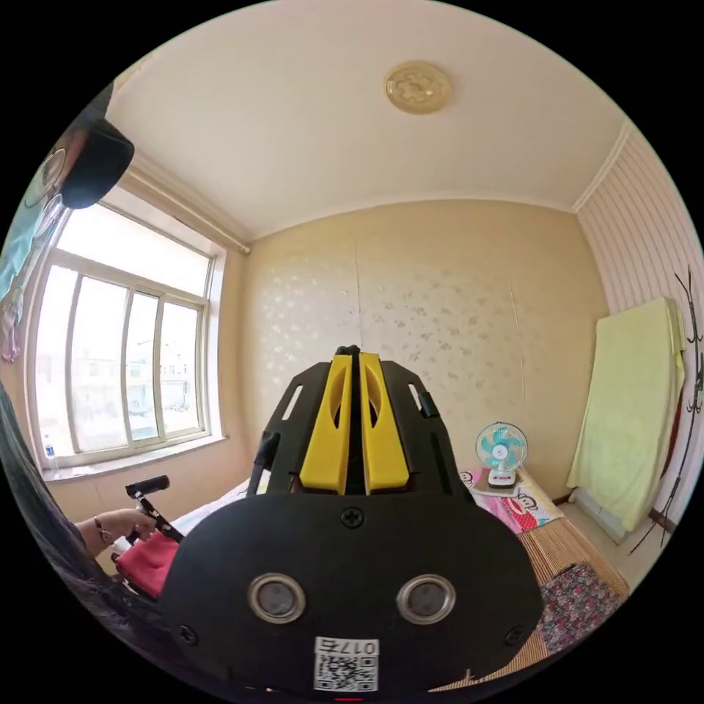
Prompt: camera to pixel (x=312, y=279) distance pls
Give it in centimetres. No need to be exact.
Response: 171 cm.

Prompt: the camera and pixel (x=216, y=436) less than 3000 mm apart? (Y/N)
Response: Y.

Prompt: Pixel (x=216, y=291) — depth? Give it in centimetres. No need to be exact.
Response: 171 cm.

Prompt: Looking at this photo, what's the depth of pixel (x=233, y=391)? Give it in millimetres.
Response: 1749 mm.

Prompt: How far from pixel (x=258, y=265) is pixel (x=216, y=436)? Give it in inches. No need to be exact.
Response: 69 in.

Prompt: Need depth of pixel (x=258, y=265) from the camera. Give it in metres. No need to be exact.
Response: 1.92 m.

